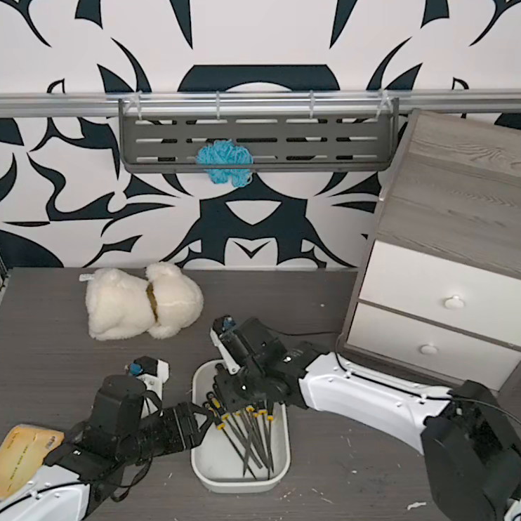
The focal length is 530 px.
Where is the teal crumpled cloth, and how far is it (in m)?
(218, 152), 0.923 m
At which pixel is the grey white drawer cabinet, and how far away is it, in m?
(481, 242), 0.832 m
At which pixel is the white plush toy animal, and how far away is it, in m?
(120, 305), 1.010 m
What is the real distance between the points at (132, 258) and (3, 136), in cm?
36.6
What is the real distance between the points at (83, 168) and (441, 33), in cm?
68.2
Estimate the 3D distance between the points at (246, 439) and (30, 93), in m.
0.725
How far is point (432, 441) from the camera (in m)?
0.510
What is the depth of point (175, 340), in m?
1.084
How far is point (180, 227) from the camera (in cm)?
118.1
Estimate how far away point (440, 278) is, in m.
0.815
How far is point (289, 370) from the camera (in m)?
0.673
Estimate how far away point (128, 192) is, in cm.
110.7
